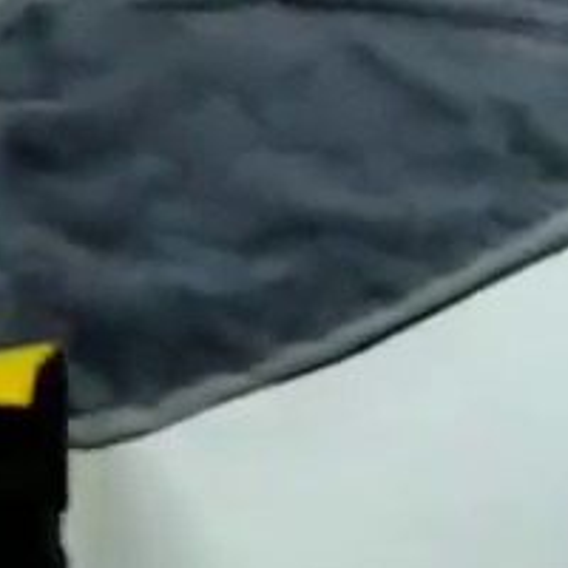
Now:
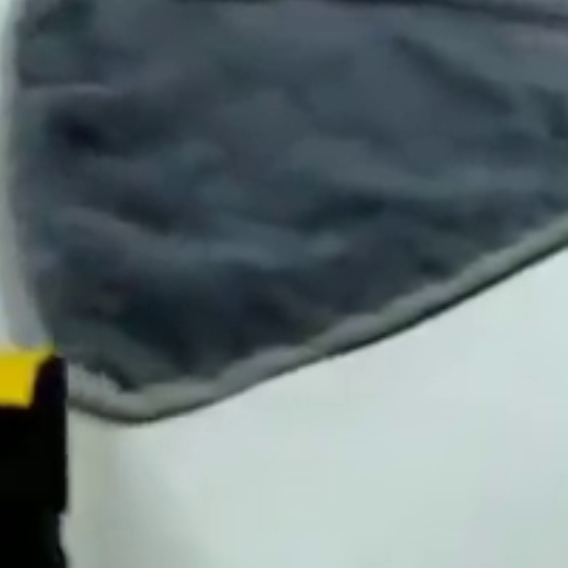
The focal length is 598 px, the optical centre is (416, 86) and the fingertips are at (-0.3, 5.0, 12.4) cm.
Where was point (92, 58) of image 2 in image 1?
[52, 69]
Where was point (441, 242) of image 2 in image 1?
[390, 265]
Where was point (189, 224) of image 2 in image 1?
[137, 245]
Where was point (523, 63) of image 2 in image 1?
[484, 73]
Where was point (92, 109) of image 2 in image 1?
[42, 126]
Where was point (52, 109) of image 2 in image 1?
[6, 125]
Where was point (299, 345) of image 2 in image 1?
[243, 371]
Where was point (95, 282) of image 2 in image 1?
[41, 307]
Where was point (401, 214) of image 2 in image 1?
[349, 235]
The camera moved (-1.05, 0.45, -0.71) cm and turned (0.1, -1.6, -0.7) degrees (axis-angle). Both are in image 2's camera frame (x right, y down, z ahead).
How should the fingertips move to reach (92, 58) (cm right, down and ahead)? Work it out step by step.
Match in image 1: (52, 69)
Lens distortion: too large to triangulate
Estimated depth ≈ 24.4 cm
Right of the camera ≈ -14.8 cm
Down from the camera ≈ -1.3 cm
From the fingertips = (right, down, depth) − fingertips = (-14.8, -1.3, 24.4) − (-0.3, 5.0, 12.4) = (-14.5, -6.3, 12.0) cm
Between the fingers? no
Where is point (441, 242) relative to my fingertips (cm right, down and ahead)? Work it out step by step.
Match in image 1: (390, 265)
Lens distortion: small
Corrected for the turn = (390, 265) rotated by (-0.1, 1.6, 0.7) degrees = (405, 266)
Shift in x = 405 − 441 = -36 px
Pixels from centre = 405 − 416 = -11 px
Depth = (focal length × move right − pixels from centre × move ahead) ÷ shift = (598 × (-1.05) − (-11) × (-0.71)) ÷ (-36) = (-627.9 − 7.81) ÷ (-36) = -635.71 ÷ (-36) = 17.7 cm
Right of the camera = (x − centre x) × depth ÷ focal length = (441 − 416) × 17.7 ÷ 598 = 0.7 cm
Down from the camera = (y − centre y) × depth ÷ focal length = (242 − 86) × 17.7 ÷ 598 = 4.6 cm
From the fingertips = (right, down, depth) − fingertips = (0.7, 4.6, 17.7) − (-0.3, 5.0, 12.4) = (1.0, -0.4, 5.3) cm
Between the fingers? no
